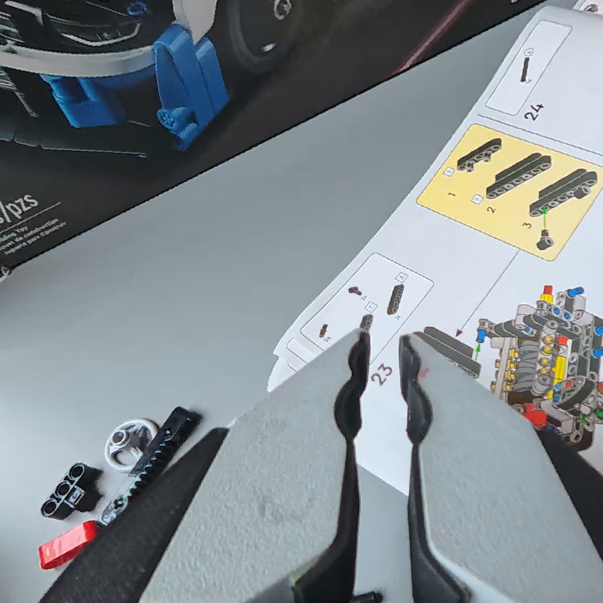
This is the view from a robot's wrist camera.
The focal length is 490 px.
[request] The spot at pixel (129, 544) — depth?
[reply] 7.3 cm
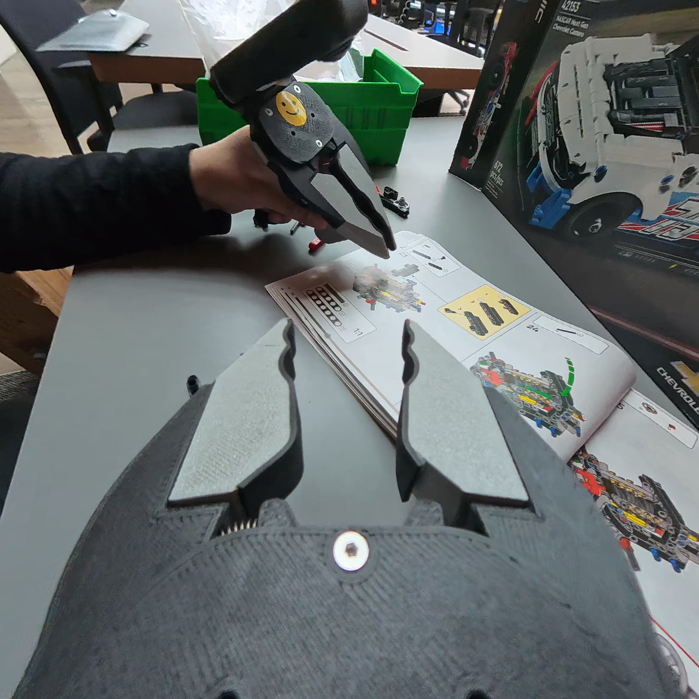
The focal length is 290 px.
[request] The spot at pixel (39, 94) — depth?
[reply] 261.3 cm
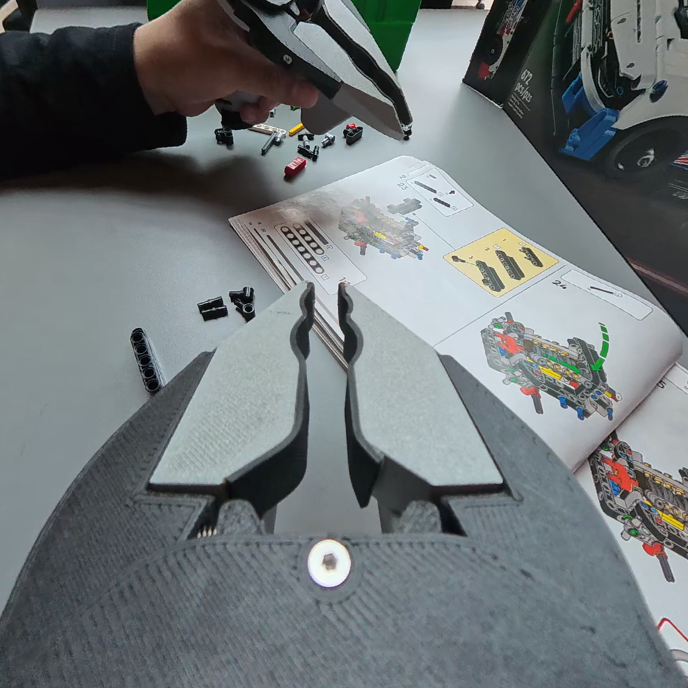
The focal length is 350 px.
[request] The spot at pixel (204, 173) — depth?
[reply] 29.1 cm
